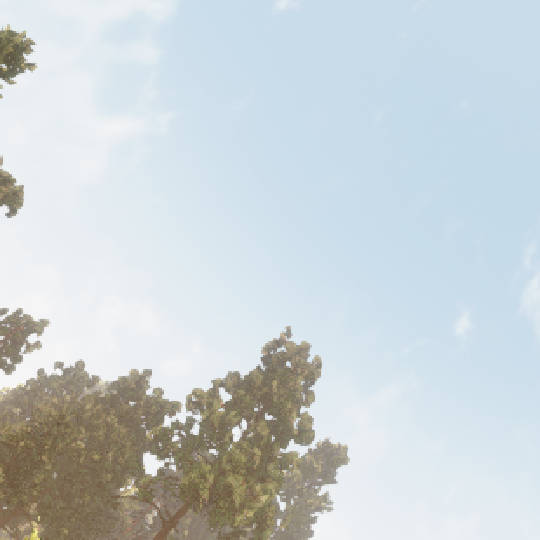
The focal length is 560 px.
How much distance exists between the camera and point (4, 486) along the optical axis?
56.5 meters

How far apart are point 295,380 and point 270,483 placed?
45.7ft

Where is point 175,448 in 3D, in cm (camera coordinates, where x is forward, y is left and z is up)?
(6319, 979, -2008)

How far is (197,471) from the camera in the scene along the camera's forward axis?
189ft

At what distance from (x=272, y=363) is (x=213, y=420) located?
11529mm

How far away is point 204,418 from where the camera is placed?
6514 centimetres

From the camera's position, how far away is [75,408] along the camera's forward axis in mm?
71083

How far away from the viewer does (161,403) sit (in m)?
73.1

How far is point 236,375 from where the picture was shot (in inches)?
2860

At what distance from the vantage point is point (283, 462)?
67.7 metres

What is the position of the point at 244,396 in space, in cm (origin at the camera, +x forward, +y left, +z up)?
(6786, 238, -1558)

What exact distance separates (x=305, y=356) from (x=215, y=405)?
18878mm

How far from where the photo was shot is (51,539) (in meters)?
61.4

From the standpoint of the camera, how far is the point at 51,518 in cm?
6210

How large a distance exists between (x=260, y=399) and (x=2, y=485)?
90.3 ft

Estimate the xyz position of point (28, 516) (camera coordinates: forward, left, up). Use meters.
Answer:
(63.74, 25.00, -26.87)
